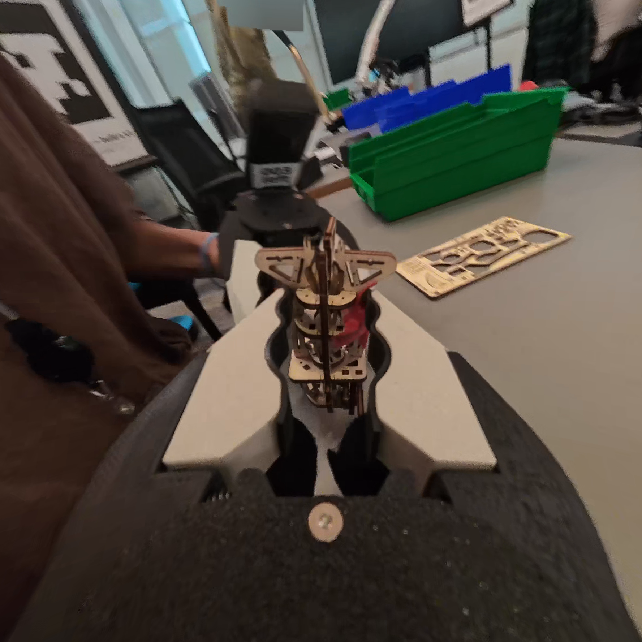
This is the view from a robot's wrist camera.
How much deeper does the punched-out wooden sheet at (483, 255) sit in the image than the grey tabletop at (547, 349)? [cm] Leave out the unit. 11.6
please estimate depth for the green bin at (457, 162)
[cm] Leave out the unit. 43.1
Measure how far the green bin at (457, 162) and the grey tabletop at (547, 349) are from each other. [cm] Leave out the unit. 34.5
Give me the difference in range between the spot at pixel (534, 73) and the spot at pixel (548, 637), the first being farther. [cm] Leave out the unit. 210.2
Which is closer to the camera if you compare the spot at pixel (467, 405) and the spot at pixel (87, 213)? spot at pixel (467, 405)
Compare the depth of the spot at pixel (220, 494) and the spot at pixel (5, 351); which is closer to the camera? spot at pixel (220, 494)
